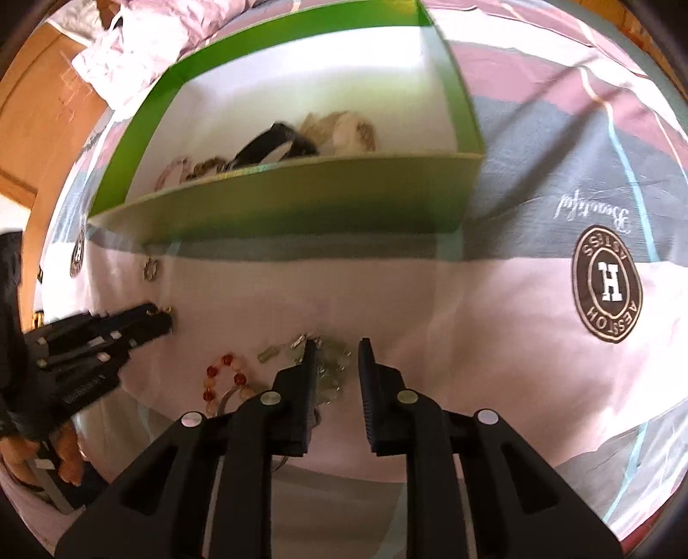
Which is farther out, pixel 554,193 or pixel 176,345?
Between pixel 554,193 and pixel 176,345, the one lying at greater depth is pixel 176,345.
What is the direct line distance between pixel 192,295 and pixel 176,345?
Taking depth into account, pixel 192,295 and pixel 176,345 are 4.2 centimetres apart.
What is the direct line distance between pixel 310,137 and pixel 337,253?
A string stretched from pixel 310,137 to pixel 337,253 would measure 8.5 centimetres.
depth from camera for pixel 192,295
Pixel 192,295 has a depth from the camera of 17.9 centimetres.
I'd like the distance from the camera to pixel 310,252.
Looking through the camera, pixel 310,252 is about 16.2 centimetres away.
At what distance from the camera does pixel 156,237 appear?
From the look of it, pixel 156,237 is 18.3 centimetres from the camera.
How far is pixel 310,137 from me, looking through this camera?
The camera is separated from pixel 310,137 by 16.3 centimetres.
